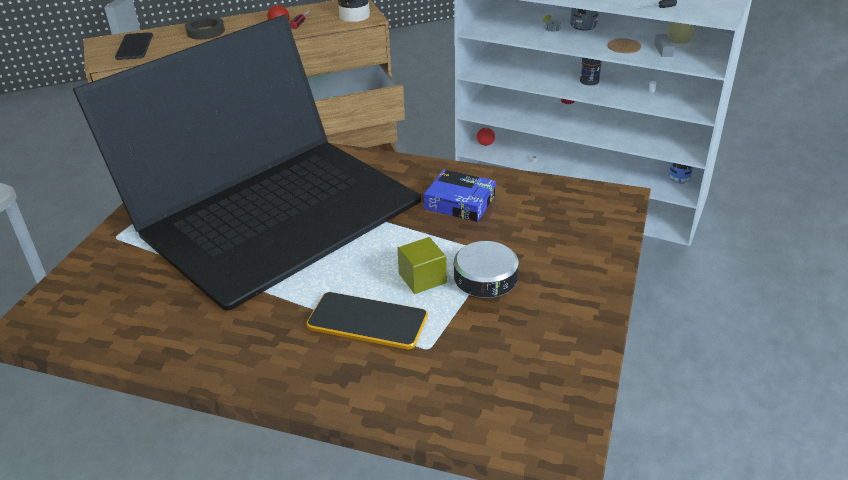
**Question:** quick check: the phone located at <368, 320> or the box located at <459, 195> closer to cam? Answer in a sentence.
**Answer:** When the phone located at <368, 320> and the box located at <459, 195> are compared by distance to the camera, the closer is the phone.

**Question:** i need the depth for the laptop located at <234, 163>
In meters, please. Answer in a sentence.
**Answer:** The depth of the laptop located at <234, 163> is 1.25m.

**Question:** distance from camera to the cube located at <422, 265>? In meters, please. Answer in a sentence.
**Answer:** Along the camera's viewing axis, the cube located at <422, 265> is 1.03m out.

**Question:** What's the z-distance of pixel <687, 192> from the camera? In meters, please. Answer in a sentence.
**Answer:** The photo places pixel <687, 192> at a depth of 2.39m.

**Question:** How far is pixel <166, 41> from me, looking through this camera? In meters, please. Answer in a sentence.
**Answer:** In this image, the depth of pixel <166, 41> is roughly 2.23m.

